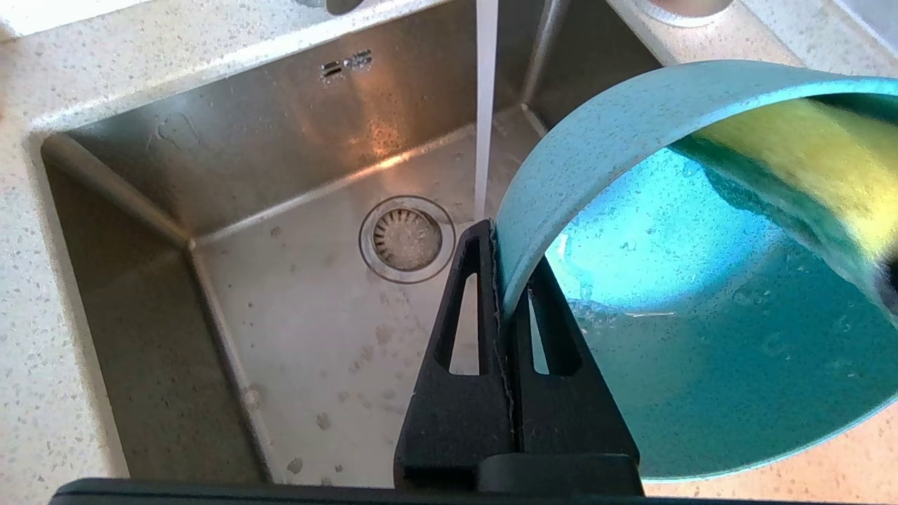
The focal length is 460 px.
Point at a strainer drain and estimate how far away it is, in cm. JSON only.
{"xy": [407, 233], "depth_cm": 56.5}
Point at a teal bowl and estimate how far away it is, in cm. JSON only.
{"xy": [744, 346], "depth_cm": 14.7}
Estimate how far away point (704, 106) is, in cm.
8.0
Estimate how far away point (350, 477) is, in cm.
46.2
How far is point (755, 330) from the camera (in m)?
0.147
